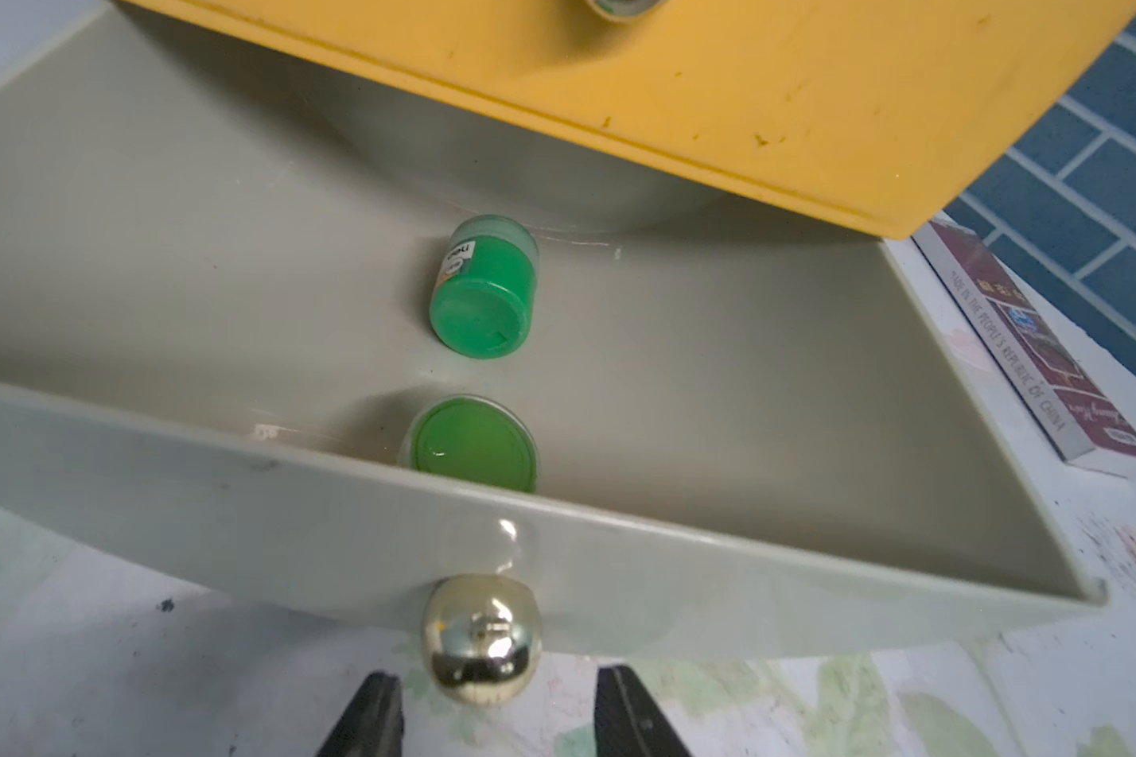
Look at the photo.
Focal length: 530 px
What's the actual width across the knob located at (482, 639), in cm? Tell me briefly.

1.9 cm

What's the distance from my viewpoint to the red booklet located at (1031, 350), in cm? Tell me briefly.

About 33.0 cm.

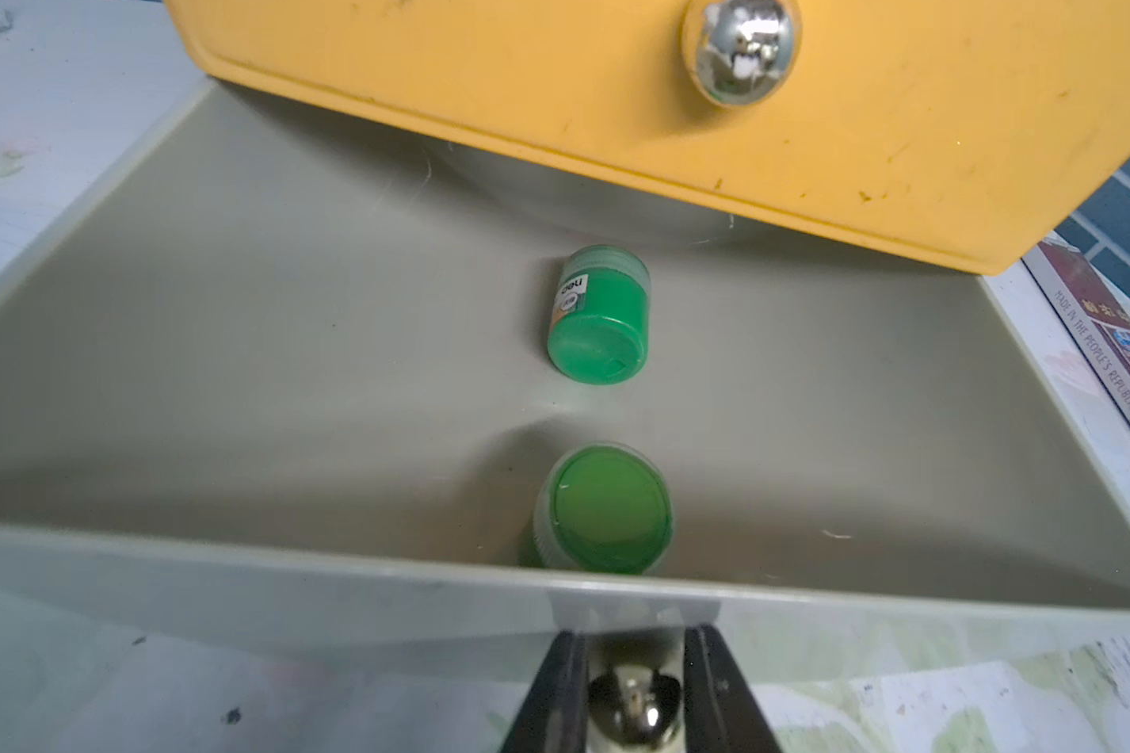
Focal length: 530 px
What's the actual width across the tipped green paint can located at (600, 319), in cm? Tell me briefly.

2.9 cm

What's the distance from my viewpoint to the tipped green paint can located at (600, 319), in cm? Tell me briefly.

About 15.6 cm.

